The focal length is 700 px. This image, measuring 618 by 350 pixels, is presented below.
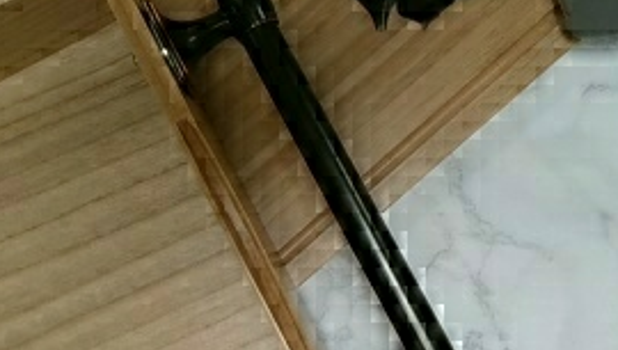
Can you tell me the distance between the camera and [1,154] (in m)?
0.423

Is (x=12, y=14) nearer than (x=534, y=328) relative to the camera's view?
Yes

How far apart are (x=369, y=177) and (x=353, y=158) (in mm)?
15

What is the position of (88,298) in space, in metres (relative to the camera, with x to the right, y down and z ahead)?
(-0.132, 0.074, 0.417)

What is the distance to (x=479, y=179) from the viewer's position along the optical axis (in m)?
0.438

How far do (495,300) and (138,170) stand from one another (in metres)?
0.227

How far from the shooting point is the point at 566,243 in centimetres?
43.4

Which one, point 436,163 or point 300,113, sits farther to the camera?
point 436,163

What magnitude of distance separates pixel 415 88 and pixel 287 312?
16.9cm

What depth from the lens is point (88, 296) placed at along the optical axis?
0.417 m

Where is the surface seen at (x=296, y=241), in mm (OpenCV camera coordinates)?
(-8, 40, 426)

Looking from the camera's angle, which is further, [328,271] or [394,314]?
[328,271]

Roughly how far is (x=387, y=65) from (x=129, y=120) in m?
0.162

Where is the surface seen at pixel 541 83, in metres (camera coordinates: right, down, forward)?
(0.141, -0.056, 0.441)

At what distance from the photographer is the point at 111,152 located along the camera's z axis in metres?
0.421

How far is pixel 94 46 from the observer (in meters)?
0.425

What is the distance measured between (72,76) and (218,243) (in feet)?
0.449

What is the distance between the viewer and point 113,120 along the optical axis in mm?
422

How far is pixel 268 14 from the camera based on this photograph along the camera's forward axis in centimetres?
36.8

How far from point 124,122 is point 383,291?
185mm

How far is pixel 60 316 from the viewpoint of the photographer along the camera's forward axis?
0.416 m
